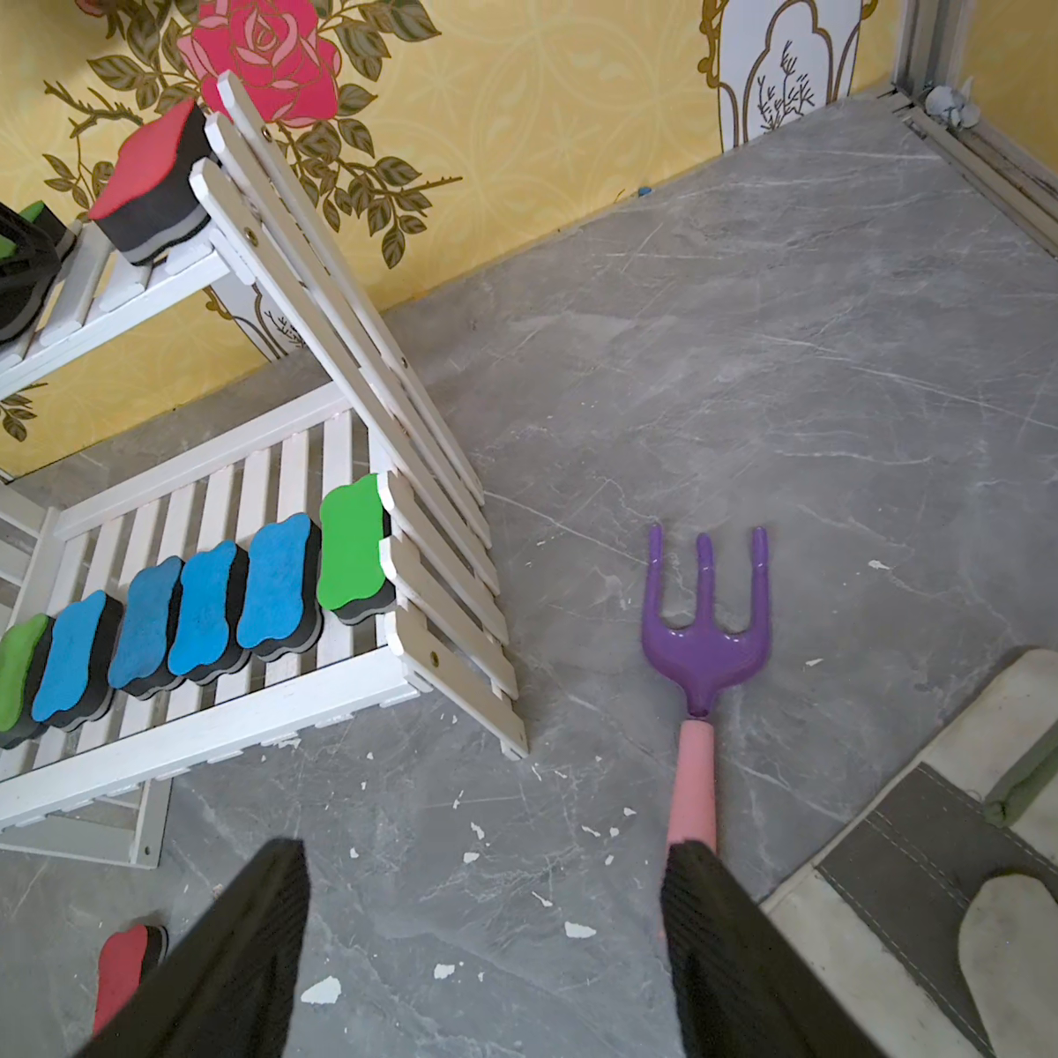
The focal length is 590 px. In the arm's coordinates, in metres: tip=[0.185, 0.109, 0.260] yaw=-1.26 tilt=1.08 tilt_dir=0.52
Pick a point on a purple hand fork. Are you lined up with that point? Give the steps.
Purple hand fork: at (698, 655)
Going straight down, the gripper lands at: (664, 926)
Offset right in the image ≈ 0.041 m
Offset up in the image ≈ 0.125 m
Image right, in the arm's axes = (cos(yaw), sin(yaw)) = (cos(-1.26), sin(-1.26)) = (0.306, -0.952)
Image up, in the arm's axes = (-sin(yaw), cos(yaw)) = (0.952, 0.306)
Move = offset right × image right + offset up × image up = 0.041 × (0.306, -0.952) + 0.125 × (0.952, 0.306) = (0.132, -0.001) m
Target = tip + move = (0.185, 0.109) + (0.132, -0.001) = (0.317, 0.108) m
Length of the move = √(0.132² + (-0.001)²) = 0.132 m
Lined up (within 0.02 m)? 0.132 ≥ 0.02, so no
